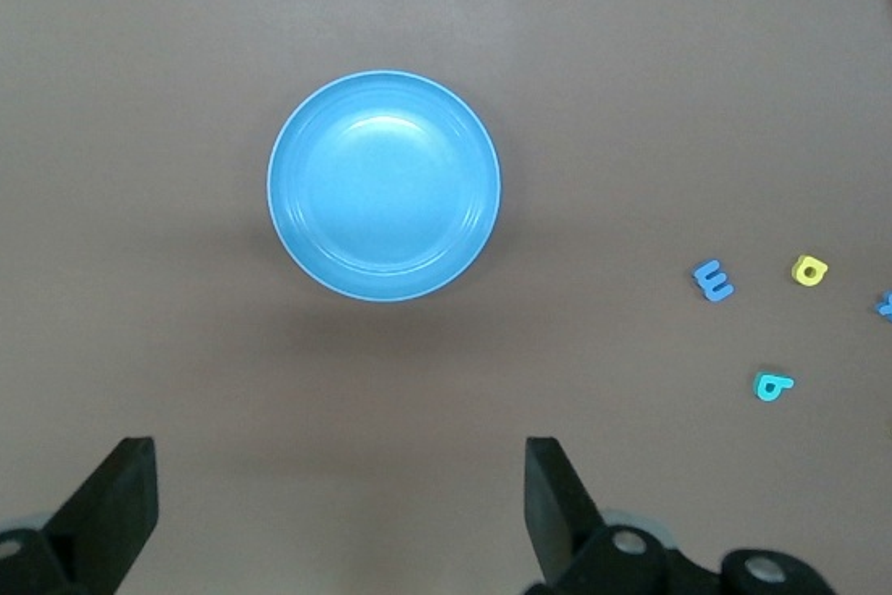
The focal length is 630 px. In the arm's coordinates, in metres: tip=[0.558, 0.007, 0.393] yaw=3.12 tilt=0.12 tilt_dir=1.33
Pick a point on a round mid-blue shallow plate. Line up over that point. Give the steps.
Round mid-blue shallow plate: at (385, 183)
Where the gripper would land: (381, 193)
Error right in the picture ≈ 0.004 m
Error up in the picture ≈ 0.008 m
Picture right, in the arm's axes = (cos(yaw), sin(yaw)) = (cos(3.12), sin(3.12)) = (-1.000, 0.022)
Picture up, in the arm's axes = (-sin(yaw), cos(yaw)) = (-0.022, -1.000)
Move = error right × picture right + error up × picture up = 0.004 × (-1.000, 0.022) + 0.008 × (-0.022, -1.000) = (-0.004, -0.008) m
Goal = tip + move = (0.558, 0.007) + (-0.004, -0.008) = (0.554, -0.001) m
Length of the move = √((-0.004)² + (-0.008)²) = 0.009 m
Lined up before moving (within 0.02 m)? 0.009 < 0.02, so yes
